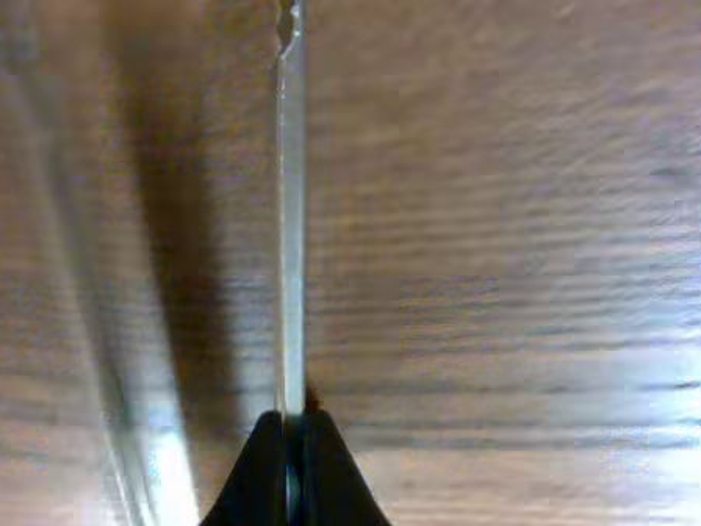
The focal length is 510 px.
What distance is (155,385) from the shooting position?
9.9 centimetres

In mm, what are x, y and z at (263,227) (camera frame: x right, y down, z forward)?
(-15, -6, 87)

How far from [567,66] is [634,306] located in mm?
39

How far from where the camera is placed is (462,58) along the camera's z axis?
0.077 meters

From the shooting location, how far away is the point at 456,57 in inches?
3.03

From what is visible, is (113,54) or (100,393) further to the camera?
(100,393)

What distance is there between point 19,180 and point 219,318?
0.150 ft

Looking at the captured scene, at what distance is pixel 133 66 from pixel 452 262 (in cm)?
6.2

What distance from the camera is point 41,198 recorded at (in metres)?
0.090

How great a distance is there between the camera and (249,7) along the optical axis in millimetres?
77

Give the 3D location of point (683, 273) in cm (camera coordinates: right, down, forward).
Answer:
(5.1, 0.2, 8.4)

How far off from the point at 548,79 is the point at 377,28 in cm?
2.6

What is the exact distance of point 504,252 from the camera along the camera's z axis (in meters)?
0.085

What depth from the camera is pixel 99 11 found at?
7.9 cm

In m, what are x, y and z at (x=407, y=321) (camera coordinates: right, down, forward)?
(0.010, 0.010, 0.090)

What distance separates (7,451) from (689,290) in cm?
13.9

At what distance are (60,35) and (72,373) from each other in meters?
0.065

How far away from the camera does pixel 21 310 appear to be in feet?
0.320

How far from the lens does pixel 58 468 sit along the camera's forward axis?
0.357 ft

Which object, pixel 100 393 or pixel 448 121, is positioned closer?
pixel 448 121
